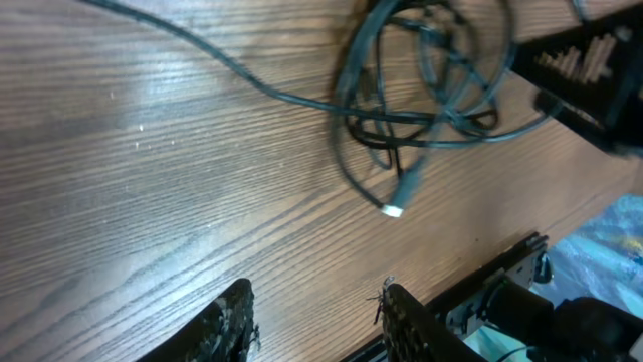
- How far away does the spot at (594, 212) sit from the point where this was shot?
[A] 64 cm [B] 39 cm
- [A] 64 cm
- Calculate the distance from the spot at (187, 263) to the spot at (130, 346).
[A] 4 cm [B] 19 cm [C] 11 cm [D] 7 cm
- [D] 7 cm
- What is the distance between the camera and the spot at (337, 317)?
[A] 10 cm [B] 14 cm [C] 33 cm [D] 22 cm
- [C] 33 cm
- From the camera, how far is the spot at (130, 346)?
[A] 13 cm [B] 41 cm [C] 23 cm
- [C] 23 cm
- How much distance lies between the spot at (594, 212) and the spot at (452, 115), point to point?
[A] 12 cm [B] 52 cm [C] 109 cm [D] 25 cm
- [B] 52 cm
- What is the depth value of the spot at (410, 321)?
[A] 29 cm [B] 7 cm [C] 18 cm [D] 11 cm
- [B] 7 cm
- camera distance: the spot at (468, 81) less than the spot at (187, 263)?
[A] Yes [B] No
- [B] No
